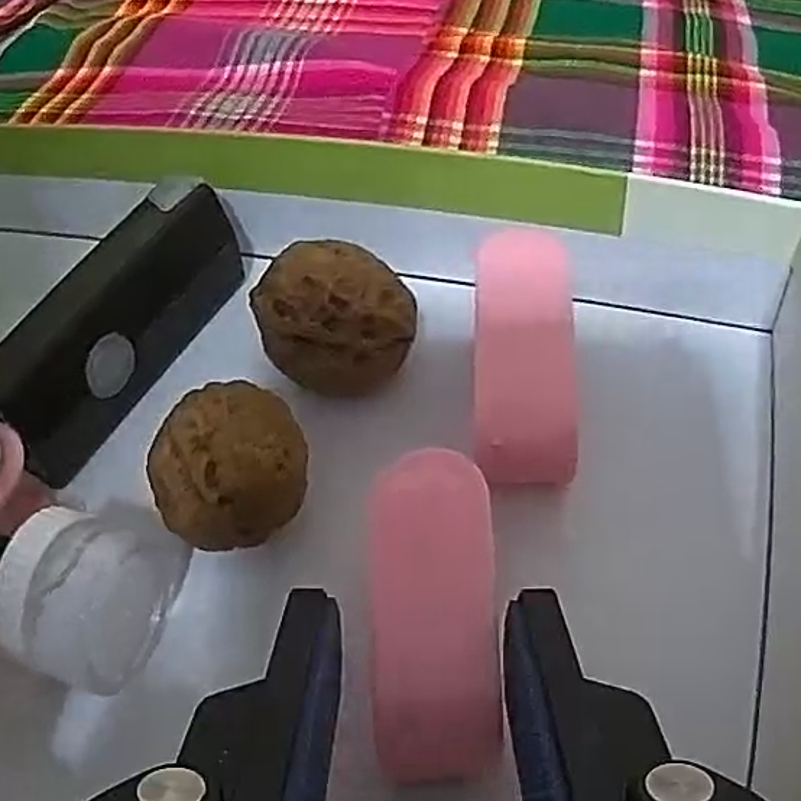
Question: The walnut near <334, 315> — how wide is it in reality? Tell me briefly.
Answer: roughly 3.0 centimetres

